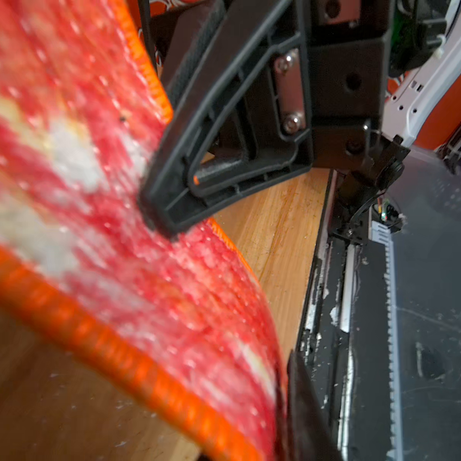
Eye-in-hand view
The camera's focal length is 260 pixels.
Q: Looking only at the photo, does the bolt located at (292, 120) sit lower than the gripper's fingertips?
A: no
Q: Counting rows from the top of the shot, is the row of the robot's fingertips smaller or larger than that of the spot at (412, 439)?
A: smaller
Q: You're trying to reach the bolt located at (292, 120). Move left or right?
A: right
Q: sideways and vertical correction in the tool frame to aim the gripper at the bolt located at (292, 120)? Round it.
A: 1 cm to the right, 8 cm up
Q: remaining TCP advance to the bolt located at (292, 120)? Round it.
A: approximately 4 cm
